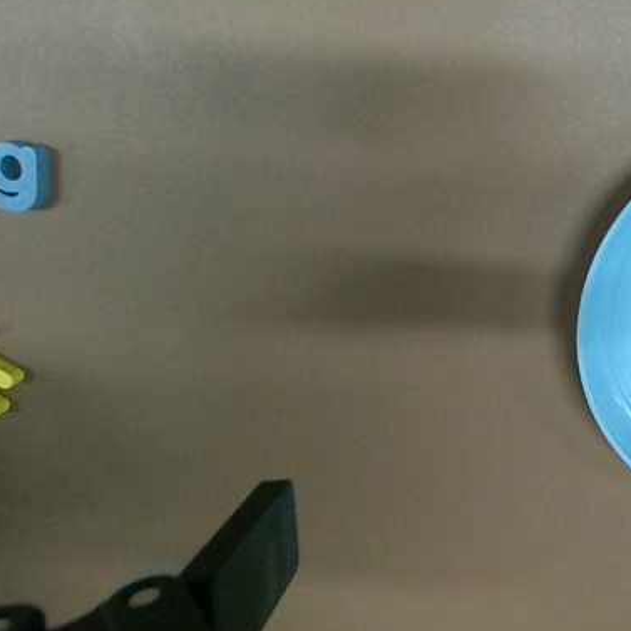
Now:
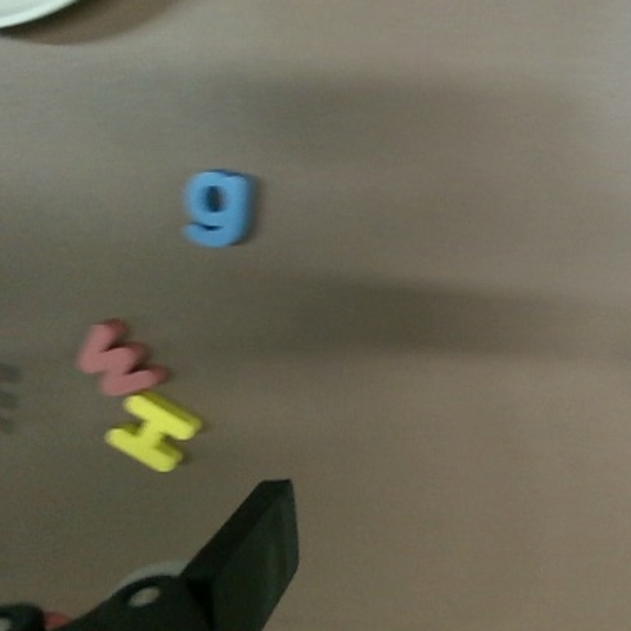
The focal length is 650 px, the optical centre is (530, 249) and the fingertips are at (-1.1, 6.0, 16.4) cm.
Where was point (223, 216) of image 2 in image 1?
[19, 184]
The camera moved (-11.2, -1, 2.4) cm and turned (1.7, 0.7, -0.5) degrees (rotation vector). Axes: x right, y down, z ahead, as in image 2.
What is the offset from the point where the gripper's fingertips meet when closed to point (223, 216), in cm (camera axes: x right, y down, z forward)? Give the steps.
Same point in image 1: (19, 184)
Lens distortion: small
With the camera's turn undone = (19, 184) rotated by (-1.7, -0.7, 0.5) degrees = (8, 198)
Parallax in x = 8 - 223 = -215 px
Pixels from centre = 8 - 530 = -522 px
Depth = (focal length × move right - pixels from centre × move ahead) / parallax = (650 × (-11.2) - (-522) × 2.4) / (-215) = (-7280 - (-1252.8)) / (-215) = -6027.2 / (-215) = 28.0 cm
Right of the camera = (x - centre x) × depth / focal length = (223 - 530) × 28.0 / 650 = -13.2 cm
Down from the camera = (y - centre y) × depth / focal length = (216 - 249) × 28.0 / 650 = -1.4 cm
Offset = (right, down, depth) - fingertips = (-13.2, -1.4, 28.0) - (-1.1, 6.0, 16.4) = (-12.1, -7.4, 11.6) cm
Would closing now pinch that exact spot? no
